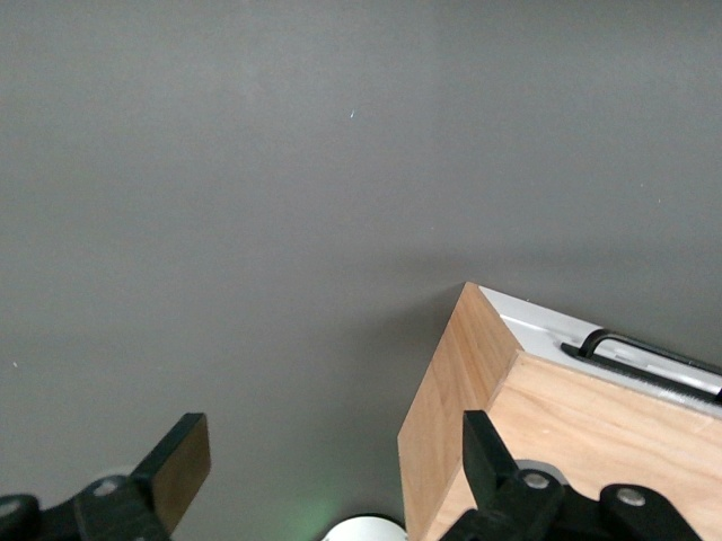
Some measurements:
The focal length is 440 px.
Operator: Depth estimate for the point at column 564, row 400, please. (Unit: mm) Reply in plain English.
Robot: Its depth is about 380 millimetres.
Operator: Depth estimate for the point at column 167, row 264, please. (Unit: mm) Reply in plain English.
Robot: It's about 567 millimetres away.
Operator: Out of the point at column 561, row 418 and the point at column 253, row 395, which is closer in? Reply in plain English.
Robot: I'd say the point at column 561, row 418.
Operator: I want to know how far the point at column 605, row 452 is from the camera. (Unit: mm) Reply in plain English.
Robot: It's about 396 millimetres away.
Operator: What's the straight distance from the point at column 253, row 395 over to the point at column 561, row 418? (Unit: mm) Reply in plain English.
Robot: Estimated: 411 millimetres.
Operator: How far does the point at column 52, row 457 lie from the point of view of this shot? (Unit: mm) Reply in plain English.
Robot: The depth is 655 millimetres.
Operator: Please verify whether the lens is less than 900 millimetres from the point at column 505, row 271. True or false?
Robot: True.
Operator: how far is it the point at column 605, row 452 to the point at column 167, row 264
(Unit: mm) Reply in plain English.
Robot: Estimated: 536 millimetres.
